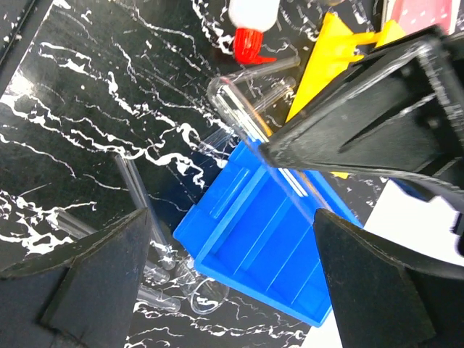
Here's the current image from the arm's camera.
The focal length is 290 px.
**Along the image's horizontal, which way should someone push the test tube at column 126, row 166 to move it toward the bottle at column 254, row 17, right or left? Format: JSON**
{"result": "right"}

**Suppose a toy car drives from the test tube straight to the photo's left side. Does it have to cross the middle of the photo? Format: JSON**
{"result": "no"}

